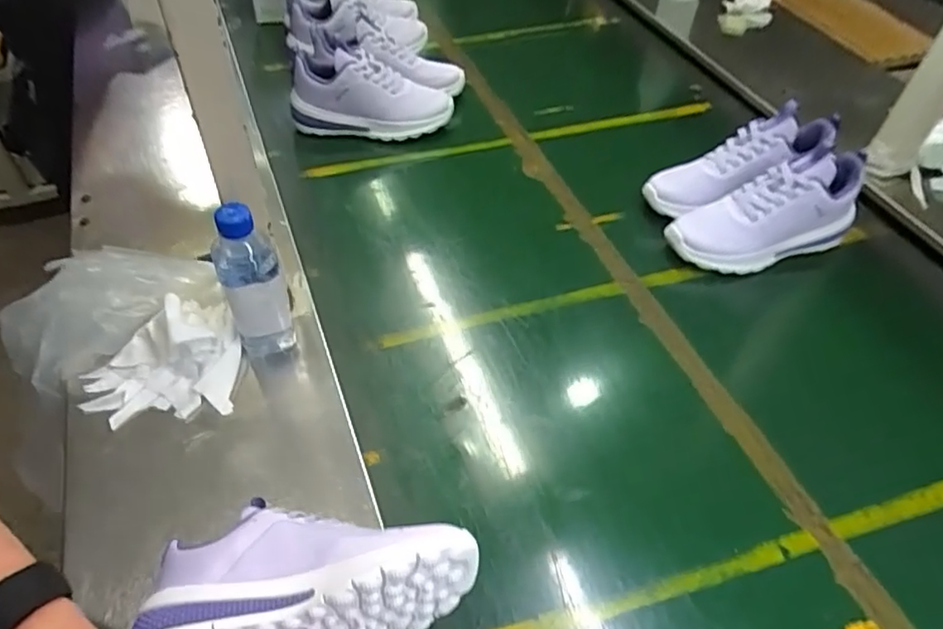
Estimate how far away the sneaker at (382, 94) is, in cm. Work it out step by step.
Opposite edges: (290, 90), (454, 104)
Actual size parallel to the image plane ~ 24.0 cm
Size in the image = sqrt((454 - 290)**2 + (104 - 90)**2) = 165 px
Focal length ~ 610 px
Depth = focal length * actual size / size in the image = 610 * 24.0 / 165 = 88.7 cm
